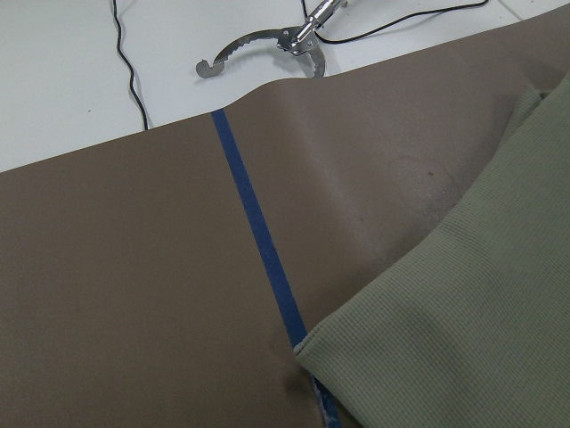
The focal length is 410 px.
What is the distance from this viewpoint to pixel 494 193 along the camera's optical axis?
26.8 cm

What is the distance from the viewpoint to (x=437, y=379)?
0.21 m

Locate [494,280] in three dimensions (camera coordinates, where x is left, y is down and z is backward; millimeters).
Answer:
(-120, 37, -238)

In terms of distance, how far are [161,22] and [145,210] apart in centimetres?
39.9

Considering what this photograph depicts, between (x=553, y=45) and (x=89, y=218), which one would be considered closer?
(x=89, y=218)

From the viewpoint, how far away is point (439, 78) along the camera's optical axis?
1.071 feet

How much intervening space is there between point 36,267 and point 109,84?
1.049 feet

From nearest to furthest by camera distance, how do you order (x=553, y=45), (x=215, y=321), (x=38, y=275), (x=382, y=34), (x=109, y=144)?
(x=215, y=321) < (x=38, y=275) < (x=109, y=144) < (x=553, y=45) < (x=382, y=34)

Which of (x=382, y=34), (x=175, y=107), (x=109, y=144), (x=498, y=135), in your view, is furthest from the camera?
(x=382, y=34)

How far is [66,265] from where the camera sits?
263mm

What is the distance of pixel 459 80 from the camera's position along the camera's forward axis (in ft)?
1.06

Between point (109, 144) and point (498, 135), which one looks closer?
point (498, 135)

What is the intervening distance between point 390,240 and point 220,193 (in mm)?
117

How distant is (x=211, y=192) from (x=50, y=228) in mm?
110

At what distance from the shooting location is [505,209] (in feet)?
0.86

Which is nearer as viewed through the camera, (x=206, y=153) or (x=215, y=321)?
(x=215, y=321)

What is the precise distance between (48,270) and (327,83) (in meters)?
0.24

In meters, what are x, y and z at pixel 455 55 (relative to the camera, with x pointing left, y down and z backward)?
(-0.139, -0.132, -0.339)

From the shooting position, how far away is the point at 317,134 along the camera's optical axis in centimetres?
30.5

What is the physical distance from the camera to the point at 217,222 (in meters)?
0.27

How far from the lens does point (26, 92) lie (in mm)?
511

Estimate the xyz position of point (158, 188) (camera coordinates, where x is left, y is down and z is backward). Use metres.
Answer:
(0.088, -0.019, -0.290)

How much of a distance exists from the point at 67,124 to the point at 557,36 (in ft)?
1.64
